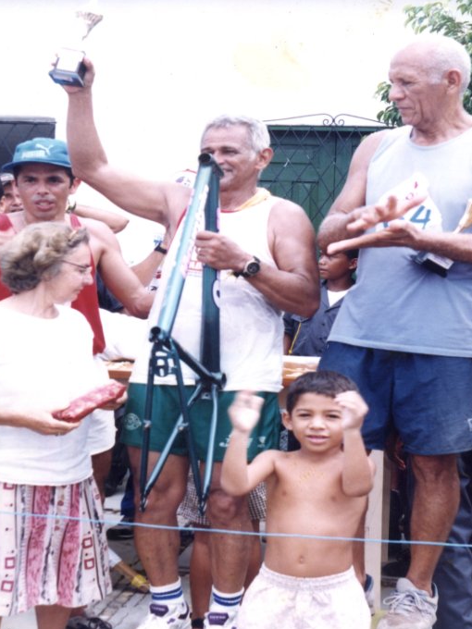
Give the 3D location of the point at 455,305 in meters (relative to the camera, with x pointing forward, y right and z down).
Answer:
(3.31, 0.69, -0.03)

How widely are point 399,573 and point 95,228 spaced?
209cm

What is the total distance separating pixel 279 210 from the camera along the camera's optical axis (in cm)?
355

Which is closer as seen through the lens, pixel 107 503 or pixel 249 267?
pixel 249 267

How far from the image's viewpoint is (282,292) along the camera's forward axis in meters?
3.39

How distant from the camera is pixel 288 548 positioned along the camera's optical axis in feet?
9.98

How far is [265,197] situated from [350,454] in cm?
105

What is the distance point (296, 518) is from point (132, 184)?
1.32m

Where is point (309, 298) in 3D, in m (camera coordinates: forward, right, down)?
(3.47, 0.24, -0.05)

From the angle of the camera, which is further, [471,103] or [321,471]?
[471,103]

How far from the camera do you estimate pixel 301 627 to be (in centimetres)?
300

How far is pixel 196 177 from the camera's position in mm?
3180

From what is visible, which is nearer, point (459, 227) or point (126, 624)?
point (459, 227)

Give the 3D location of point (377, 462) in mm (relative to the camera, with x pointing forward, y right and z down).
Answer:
(3827, 515, 538)

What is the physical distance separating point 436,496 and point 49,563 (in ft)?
4.10

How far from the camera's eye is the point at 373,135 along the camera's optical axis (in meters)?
3.65

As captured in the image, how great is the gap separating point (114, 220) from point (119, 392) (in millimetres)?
2709

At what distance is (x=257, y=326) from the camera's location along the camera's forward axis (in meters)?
3.47

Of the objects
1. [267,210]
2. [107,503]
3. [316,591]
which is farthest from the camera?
[107,503]

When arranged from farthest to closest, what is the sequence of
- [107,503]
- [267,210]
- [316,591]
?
1. [107,503]
2. [267,210]
3. [316,591]

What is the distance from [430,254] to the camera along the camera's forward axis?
3.26 m

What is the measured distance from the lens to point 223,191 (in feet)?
11.6

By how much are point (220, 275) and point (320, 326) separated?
72.5 inches
